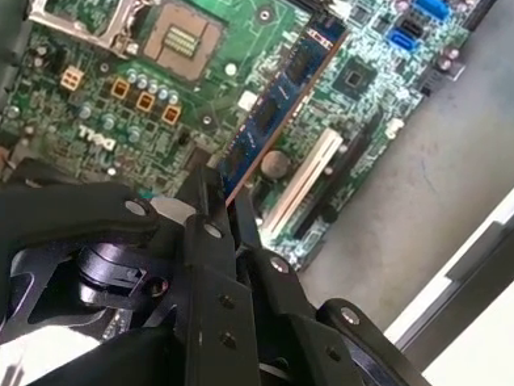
Q: Any idea how wide the square chip located at (184, 38) is, in centimetres?
A: 4.0 cm
